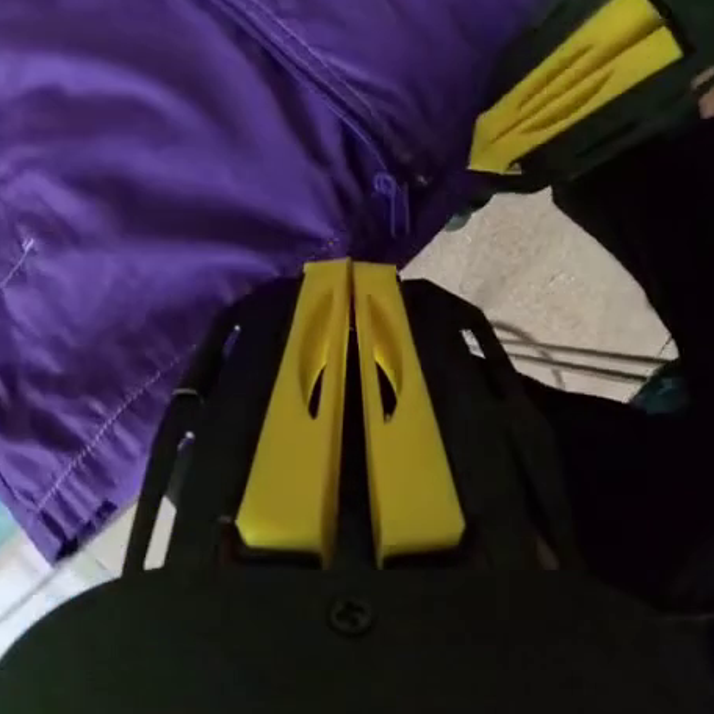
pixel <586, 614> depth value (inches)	2
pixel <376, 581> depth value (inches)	2
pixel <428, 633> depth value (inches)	2
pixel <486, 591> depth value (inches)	2
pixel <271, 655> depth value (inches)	2
